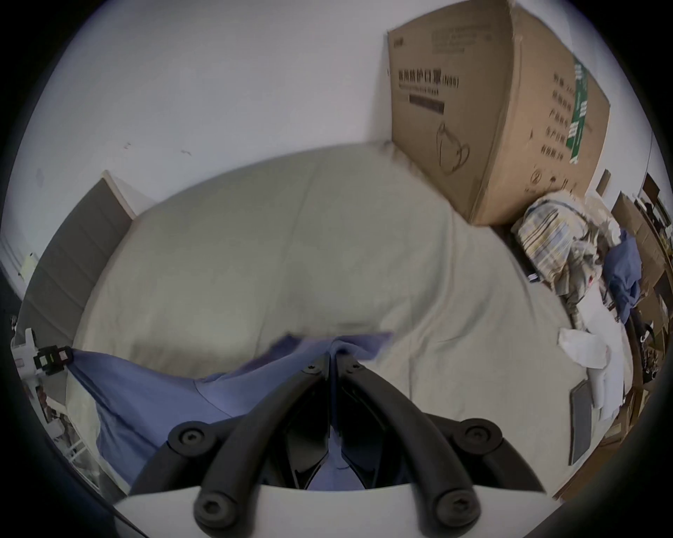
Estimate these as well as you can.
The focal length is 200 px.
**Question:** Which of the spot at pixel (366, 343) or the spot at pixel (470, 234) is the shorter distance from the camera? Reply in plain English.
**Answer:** Of the spot at pixel (366, 343) and the spot at pixel (470, 234), nearest the camera position is the spot at pixel (366, 343).

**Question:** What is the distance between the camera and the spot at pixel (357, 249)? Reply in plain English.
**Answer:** In camera coordinates, the spot at pixel (357, 249) has a depth of 35.0 cm.

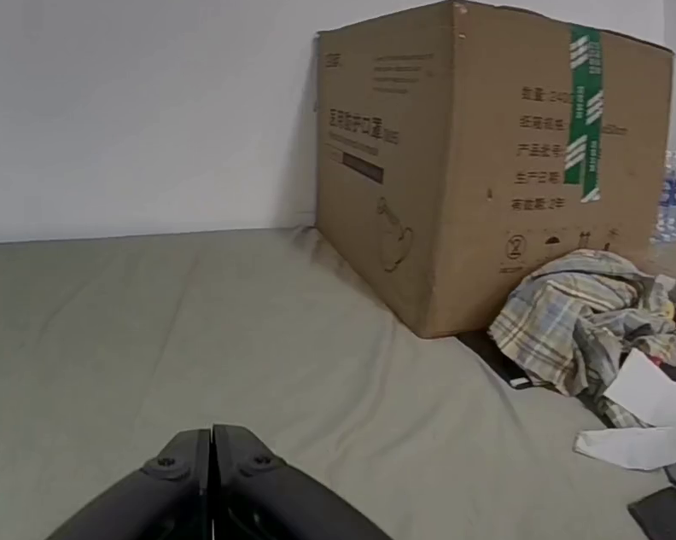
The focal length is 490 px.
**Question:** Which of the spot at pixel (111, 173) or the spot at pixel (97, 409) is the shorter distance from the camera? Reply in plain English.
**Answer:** Of the spot at pixel (111, 173) and the spot at pixel (97, 409), nearest the camera position is the spot at pixel (97, 409).

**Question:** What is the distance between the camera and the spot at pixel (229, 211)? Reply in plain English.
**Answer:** In camera coordinates, the spot at pixel (229, 211) has a depth of 117.8 cm.

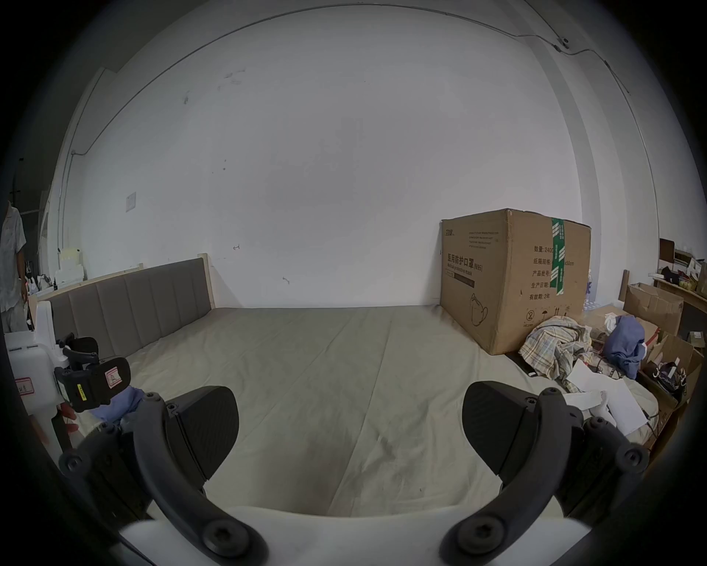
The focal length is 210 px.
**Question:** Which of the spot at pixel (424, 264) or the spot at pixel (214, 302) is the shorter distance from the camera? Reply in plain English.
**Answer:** Of the spot at pixel (424, 264) and the spot at pixel (214, 302), nearest the camera position is the spot at pixel (424, 264).

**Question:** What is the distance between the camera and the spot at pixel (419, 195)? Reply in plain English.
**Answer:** In camera coordinates, the spot at pixel (419, 195) has a depth of 101.6 cm.

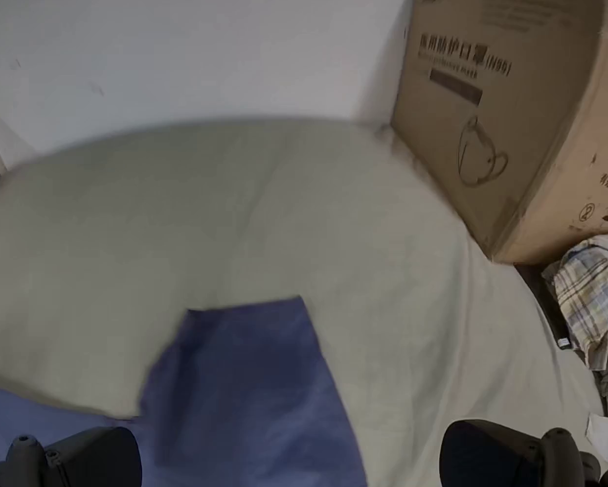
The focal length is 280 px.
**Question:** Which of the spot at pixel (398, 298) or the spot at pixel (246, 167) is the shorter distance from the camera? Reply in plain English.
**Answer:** Of the spot at pixel (398, 298) and the spot at pixel (246, 167), nearest the camera position is the spot at pixel (398, 298).

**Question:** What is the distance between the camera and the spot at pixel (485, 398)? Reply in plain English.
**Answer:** In camera coordinates, the spot at pixel (485, 398) has a depth of 21.8 cm.

